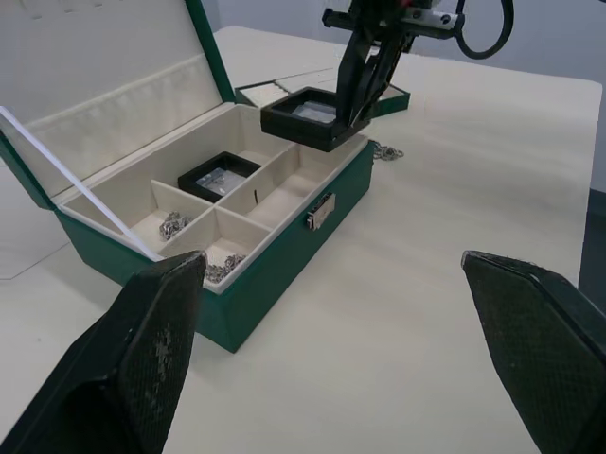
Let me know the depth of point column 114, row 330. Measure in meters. Depth: 0.062 m.
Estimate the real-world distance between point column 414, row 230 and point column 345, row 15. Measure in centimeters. I'd say 19.1 cm.
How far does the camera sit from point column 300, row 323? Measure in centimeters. Depth: 27.9 cm.
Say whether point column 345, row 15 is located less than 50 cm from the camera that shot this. Yes
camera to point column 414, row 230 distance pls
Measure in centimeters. 34.9 cm or so.
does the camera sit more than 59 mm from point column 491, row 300 Yes
